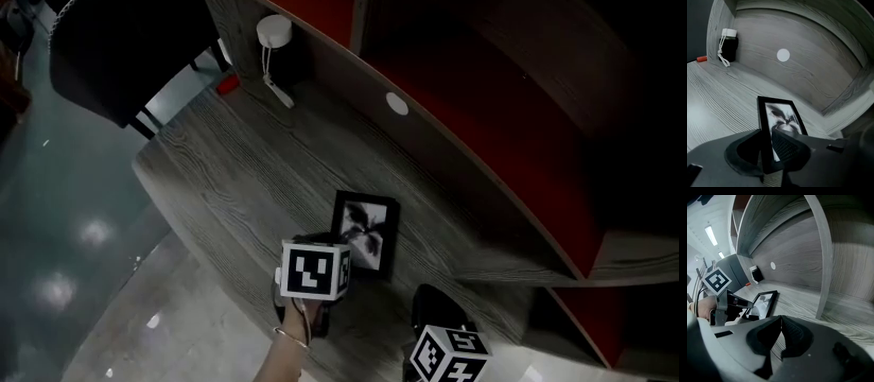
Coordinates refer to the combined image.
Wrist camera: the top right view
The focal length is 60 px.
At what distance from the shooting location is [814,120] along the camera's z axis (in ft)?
0.70

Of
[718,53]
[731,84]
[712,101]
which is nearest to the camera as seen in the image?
[712,101]

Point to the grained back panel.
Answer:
[820, 45]

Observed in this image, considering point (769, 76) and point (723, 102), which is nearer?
point (723, 102)

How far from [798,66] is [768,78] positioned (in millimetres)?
132

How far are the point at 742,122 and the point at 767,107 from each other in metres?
0.06

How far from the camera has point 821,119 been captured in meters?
0.25

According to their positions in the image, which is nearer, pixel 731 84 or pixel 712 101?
pixel 712 101

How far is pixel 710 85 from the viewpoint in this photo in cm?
10.2

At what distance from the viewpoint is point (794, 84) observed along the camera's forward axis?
10.91 inches

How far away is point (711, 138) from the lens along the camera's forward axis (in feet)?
0.15

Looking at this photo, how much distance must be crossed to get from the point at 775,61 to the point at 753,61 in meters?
0.11

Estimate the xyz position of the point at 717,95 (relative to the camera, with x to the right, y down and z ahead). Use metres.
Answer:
(-0.143, 0.001, 0.099)

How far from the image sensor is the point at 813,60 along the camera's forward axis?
217mm

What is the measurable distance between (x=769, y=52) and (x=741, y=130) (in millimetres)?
278

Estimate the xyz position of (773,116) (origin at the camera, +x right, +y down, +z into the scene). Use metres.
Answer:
(-0.013, 0.049, 0.133)

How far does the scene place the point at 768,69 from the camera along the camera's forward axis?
271mm

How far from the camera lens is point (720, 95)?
0.346 ft
